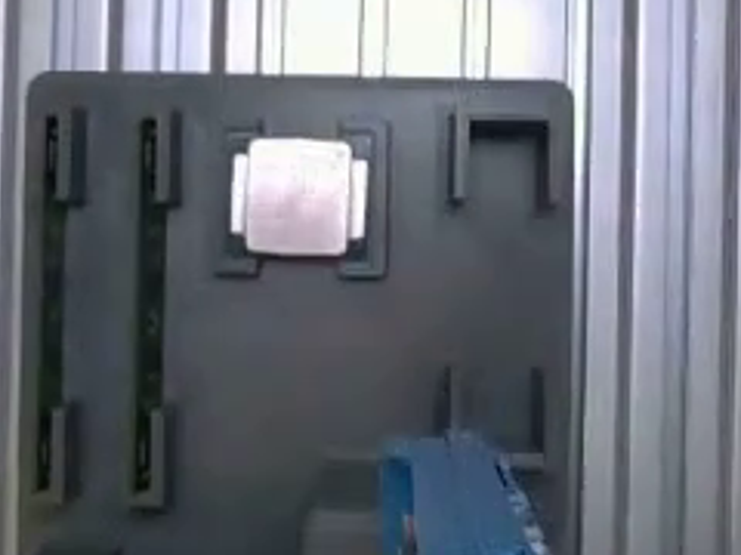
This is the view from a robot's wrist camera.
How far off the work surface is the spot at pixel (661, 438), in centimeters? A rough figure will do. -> 0 centimetres.
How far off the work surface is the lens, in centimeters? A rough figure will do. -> 46 centimetres.
